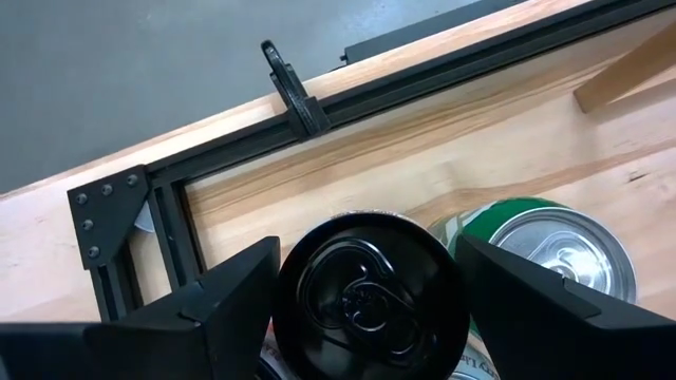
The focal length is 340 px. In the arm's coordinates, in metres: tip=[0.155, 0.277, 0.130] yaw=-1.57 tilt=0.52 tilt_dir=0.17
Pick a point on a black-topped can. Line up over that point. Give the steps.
Black-topped can: pixel (368, 290)
Spot straight below the gripper: (371, 252)
Offset right in the picture ~ -0.001 m
Offset up in the picture ~ -0.011 m
Picture right, in the arm's axes = (cos(yaw), sin(yaw)) = (cos(-1.57), sin(-1.57)) = (0.001, -1.000)
Picture up, in the arm's axes = (-sin(yaw), cos(yaw)) = (1.000, 0.001)
Move = offset right * picture right + offset up * picture up = -0.001 * (0.001, -1.000) + (-0.011) * (1.000, 0.001) = (-0.011, 0.001) m
Goal = tip + move = (0.155, 0.277) + (-0.011, 0.001) = (0.144, 0.278) m
Length of the move = sqrt((-0.011)**2 + 0.001**2) = 0.011 m
Lined up before the move (within 0.02 m)? 0.011 < 0.02, so yes
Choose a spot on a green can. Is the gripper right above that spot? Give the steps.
Green can: pixel (549, 248)
Spot straight below the gripper: (371, 252)
Offset right in the picture ~ 0.062 m
Offset up in the picture ~ 0.001 m
Picture right, in the arm's axes = (cos(yaw), sin(yaw)) = (cos(-1.57), sin(-1.57)) = (0.001, -1.000)
Picture up, in the arm's axes = (-sin(yaw), cos(yaw)) = (1.000, 0.001)
Move = offset right * picture right + offset up * picture up = 0.062 * (0.001, -1.000) + 0.001 * (1.000, 0.001) = (0.001, -0.062) m
Goal = tip + move = (0.155, 0.277) + (0.001, -0.062) = (0.156, 0.215) m
Length of the move = sqrt(0.001**2 + (-0.062)**2) = 0.062 m
Lined up (within 0.02 m)? 0.062 >= 0.02, so no
